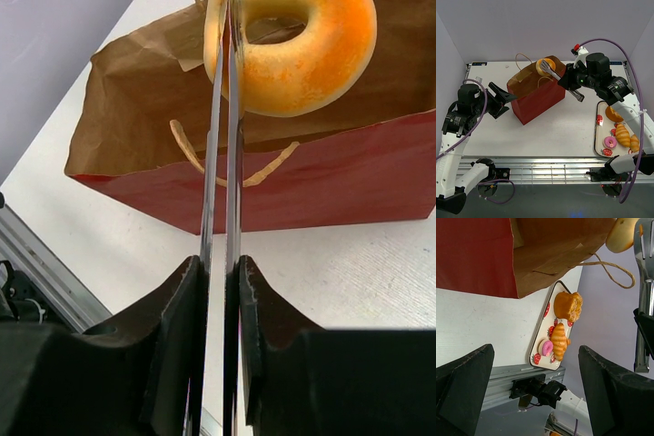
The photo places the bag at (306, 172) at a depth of twenty-eight centimetres.
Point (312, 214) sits forty-one centimetres from the camera.
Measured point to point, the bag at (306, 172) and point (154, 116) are twenty centimetres apart.
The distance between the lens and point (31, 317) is fifty-seven centimetres.
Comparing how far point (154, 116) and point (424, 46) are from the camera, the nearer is point (424, 46).
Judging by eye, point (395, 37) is thirty-two centimetres from the camera.
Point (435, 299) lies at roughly forty-one centimetres from the camera.
